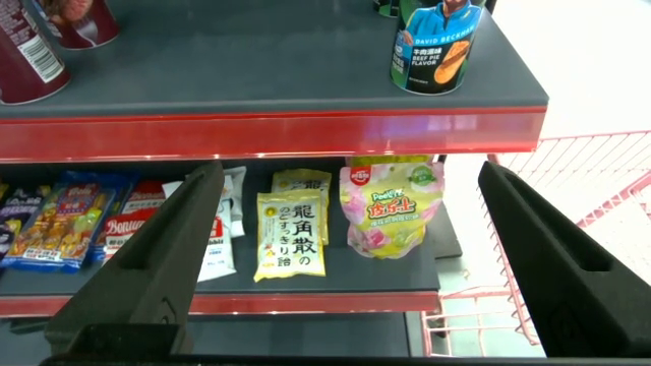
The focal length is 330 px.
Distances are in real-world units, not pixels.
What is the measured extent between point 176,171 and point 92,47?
0.456 metres

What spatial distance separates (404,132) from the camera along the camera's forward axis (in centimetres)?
30.2

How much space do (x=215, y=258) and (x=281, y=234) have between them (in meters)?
0.142

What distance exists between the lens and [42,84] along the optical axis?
303 mm

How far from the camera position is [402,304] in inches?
27.61

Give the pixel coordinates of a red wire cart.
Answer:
[589, 193]

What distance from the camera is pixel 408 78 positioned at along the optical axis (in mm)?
294

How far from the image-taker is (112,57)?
36.0 cm

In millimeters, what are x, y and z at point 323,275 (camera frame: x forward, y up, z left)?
(682, -192, 1)

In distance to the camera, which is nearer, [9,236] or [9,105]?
[9,105]

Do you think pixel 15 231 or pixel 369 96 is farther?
pixel 15 231

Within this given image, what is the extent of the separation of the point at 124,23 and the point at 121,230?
18.04 inches

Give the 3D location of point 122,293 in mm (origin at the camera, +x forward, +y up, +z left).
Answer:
(70, -24, 43)

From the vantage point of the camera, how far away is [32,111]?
11.41 inches

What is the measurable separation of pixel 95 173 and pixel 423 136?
2.638ft

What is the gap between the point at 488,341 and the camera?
106.1 cm

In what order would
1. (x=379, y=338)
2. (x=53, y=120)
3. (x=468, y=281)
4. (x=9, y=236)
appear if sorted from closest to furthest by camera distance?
(x=53, y=120), (x=9, y=236), (x=379, y=338), (x=468, y=281)

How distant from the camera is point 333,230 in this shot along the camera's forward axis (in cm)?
75.7
